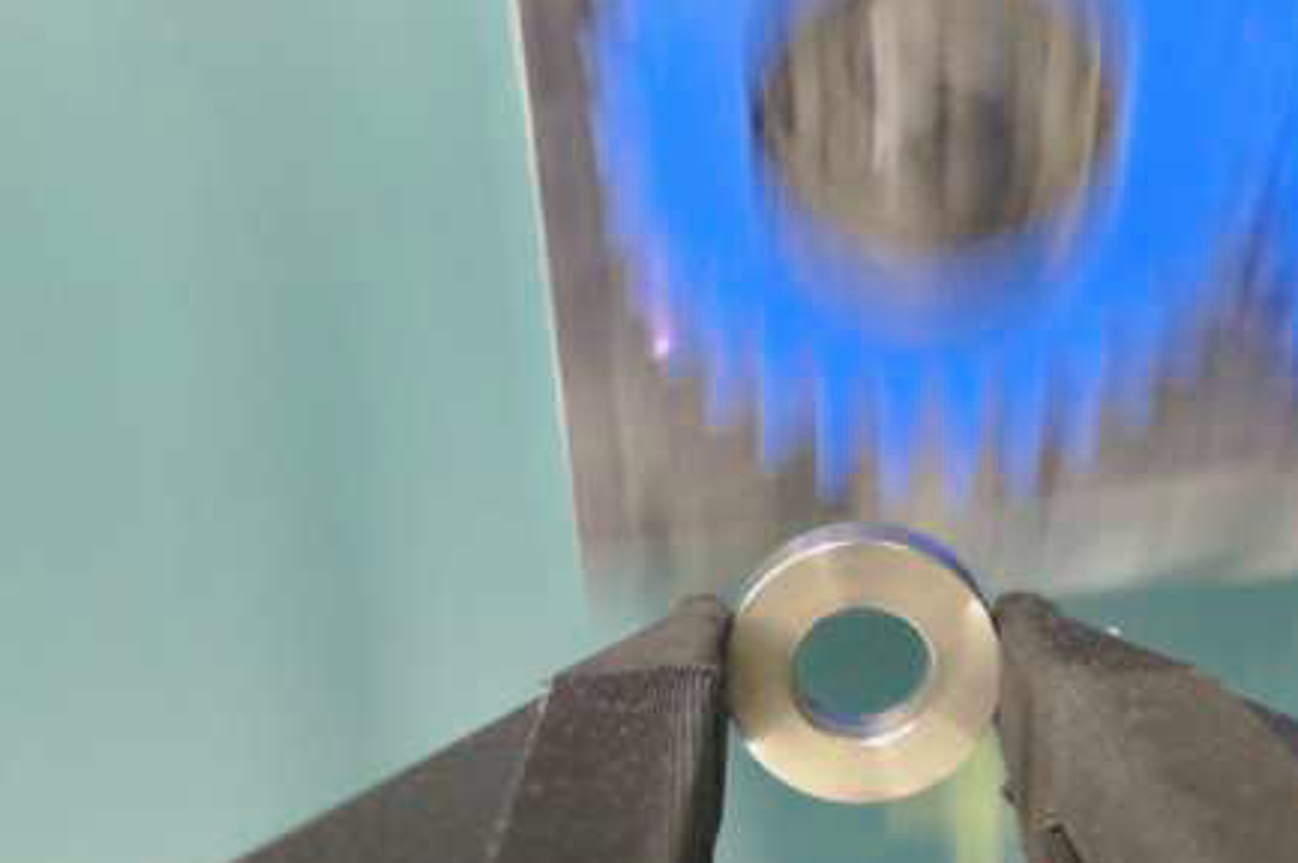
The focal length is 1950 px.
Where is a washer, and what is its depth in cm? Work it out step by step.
Pixel: (840, 567)
Opposite edges: (863, 525), (863, 801)
Span in the image = 801 - 525 = 276 px
Physical span ~ 2.3 cm
Depth = focal length * physical span / span in the image = 1950 * 2.3 / 276 = 16.2 cm
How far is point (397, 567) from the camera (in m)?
0.27
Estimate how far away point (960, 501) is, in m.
0.23
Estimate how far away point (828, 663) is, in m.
0.27
